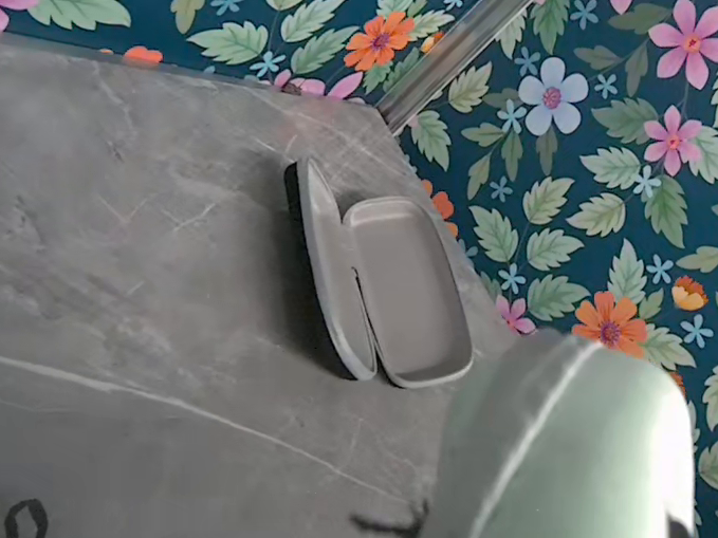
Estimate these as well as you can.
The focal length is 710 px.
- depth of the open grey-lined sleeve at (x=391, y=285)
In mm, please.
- 664 mm
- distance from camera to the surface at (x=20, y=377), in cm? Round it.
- 42 cm
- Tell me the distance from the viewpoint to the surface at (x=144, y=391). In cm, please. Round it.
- 46 cm
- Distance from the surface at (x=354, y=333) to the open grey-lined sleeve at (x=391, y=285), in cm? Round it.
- 9 cm
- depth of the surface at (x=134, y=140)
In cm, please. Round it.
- 57 cm
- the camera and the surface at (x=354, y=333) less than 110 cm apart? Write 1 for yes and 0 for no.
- 1
